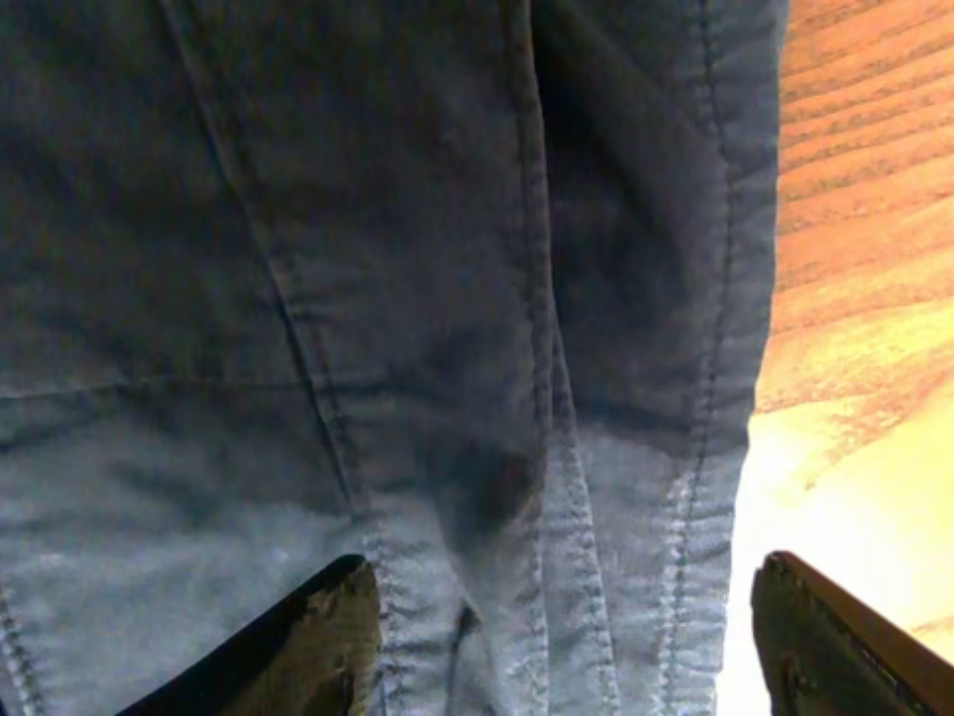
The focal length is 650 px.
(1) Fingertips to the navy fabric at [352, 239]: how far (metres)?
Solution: 0.065
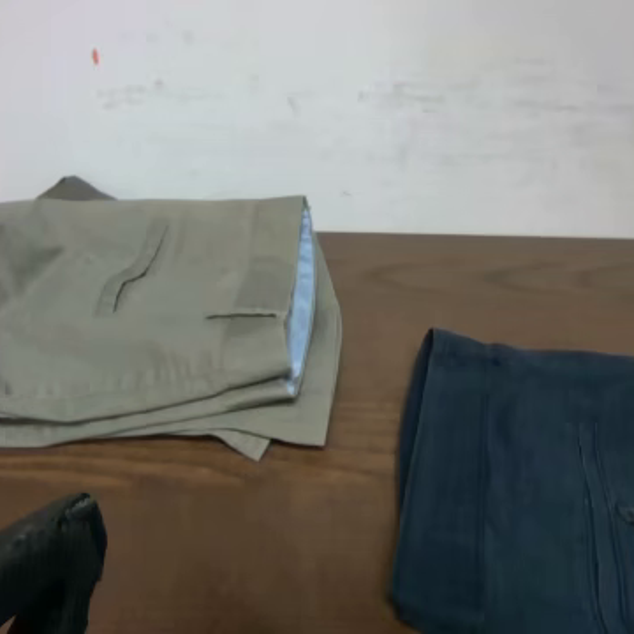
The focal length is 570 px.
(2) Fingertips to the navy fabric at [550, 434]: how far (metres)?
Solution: 0.272
